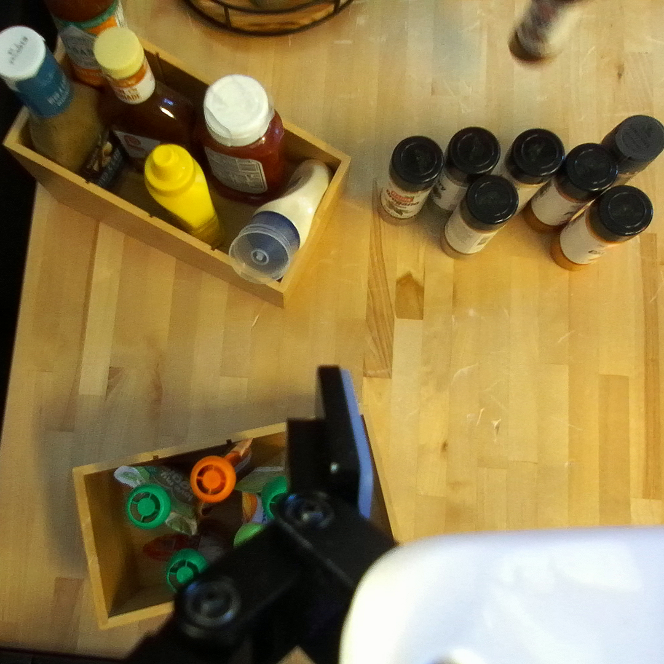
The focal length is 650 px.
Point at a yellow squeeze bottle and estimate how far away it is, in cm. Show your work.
Location: (177, 185)
Edge pixels: (168, 210), (205, 180)
Size in the image = sqrt((205 - 168)^2 + (210 - 180)^2) = 48 px
Actual size: about 4.0 cm
Depth = focal length * actual size / size in the image = 650 * 4.0 / 48 = 54.2 cm
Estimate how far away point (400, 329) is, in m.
0.639
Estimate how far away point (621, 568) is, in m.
0.076
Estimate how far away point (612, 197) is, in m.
0.541
